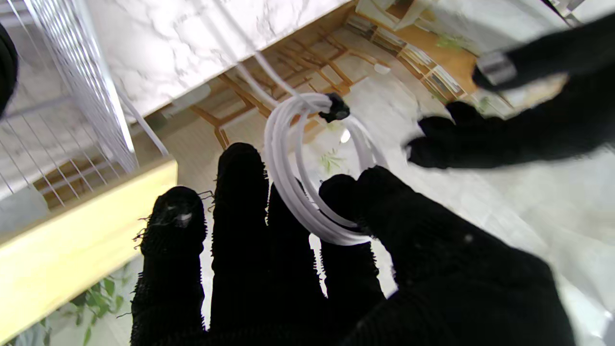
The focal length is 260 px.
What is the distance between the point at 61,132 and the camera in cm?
34.5

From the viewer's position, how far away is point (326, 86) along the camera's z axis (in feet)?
2.620

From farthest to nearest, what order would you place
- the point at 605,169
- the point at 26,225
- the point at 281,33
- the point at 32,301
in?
the point at 605,169
the point at 281,33
the point at 32,301
the point at 26,225

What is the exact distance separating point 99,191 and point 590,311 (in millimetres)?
1028

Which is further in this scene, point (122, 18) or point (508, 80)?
point (122, 18)

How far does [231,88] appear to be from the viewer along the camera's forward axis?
78.5cm

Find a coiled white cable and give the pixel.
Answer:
(293, 164)

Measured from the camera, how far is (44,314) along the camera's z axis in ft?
0.992

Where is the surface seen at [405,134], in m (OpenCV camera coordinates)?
(0.297, -0.116, 0.744)

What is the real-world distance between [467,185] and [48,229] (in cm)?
81.7

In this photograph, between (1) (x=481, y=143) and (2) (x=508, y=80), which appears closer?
(2) (x=508, y=80)

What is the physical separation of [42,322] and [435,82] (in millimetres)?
1179

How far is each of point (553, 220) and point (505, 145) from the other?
822mm

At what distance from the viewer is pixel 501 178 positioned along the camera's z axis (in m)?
0.734

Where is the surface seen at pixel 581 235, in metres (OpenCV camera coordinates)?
(0.773, 0.165, 0.708)

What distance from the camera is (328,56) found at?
864 millimetres

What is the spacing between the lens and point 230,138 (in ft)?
2.305

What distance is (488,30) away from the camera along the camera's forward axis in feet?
3.173
